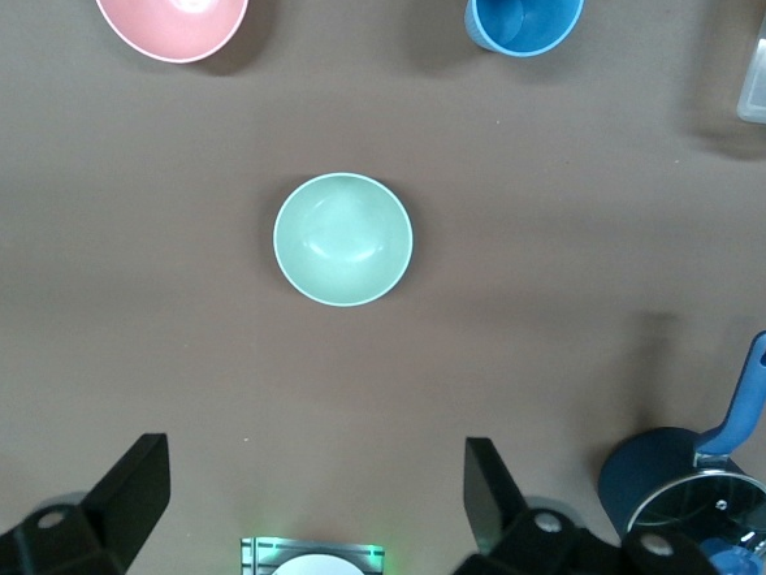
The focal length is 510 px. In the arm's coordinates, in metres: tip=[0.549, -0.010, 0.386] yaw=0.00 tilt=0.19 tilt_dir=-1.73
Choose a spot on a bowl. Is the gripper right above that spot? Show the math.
Bowl: pixel (343, 229)
Spot straight below the gripper: (350, 214)
Gap right in the picture: about -0.008 m
Gap up in the picture: about -0.016 m
Picture right, in the arm's axes = (cos(yaw), sin(yaw)) = (cos(0.00), sin(0.00)) = (1.000, 0.000)
Picture up, in the arm's axes = (-sin(yaw), cos(yaw)) = (0.000, 1.000)
Move = gap right * picture right + gap up * picture up = -0.008 * (1.000, 0.000) + (-0.016) * (0.000, 1.000) = (-0.008, -0.016) m
New position = tip + move = (0.549, -0.010) + (-0.008, -0.016) = (0.541, -0.026) m
Length of the move = sqrt((-0.008)^2 + (-0.016)^2) = 0.018 m
Lined up (within 0.02 m)? 0.018 < 0.02, so yes
